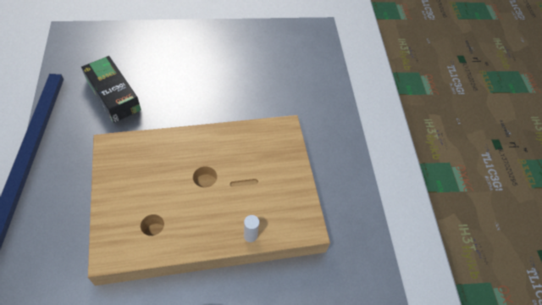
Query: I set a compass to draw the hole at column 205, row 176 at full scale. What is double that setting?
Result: 2cm
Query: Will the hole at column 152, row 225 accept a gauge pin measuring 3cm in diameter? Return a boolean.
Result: false
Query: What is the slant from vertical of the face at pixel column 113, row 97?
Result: 90 deg
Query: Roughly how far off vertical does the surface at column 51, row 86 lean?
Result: 89 deg
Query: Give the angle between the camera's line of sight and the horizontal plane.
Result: 57 deg
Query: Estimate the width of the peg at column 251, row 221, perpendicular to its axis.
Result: 1cm
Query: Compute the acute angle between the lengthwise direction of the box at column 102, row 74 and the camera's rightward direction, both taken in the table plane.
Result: 55 deg
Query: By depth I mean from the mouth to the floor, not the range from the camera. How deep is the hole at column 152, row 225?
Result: 2cm
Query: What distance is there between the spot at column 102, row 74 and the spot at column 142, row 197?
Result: 14cm
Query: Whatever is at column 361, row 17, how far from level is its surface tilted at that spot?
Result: 0 deg
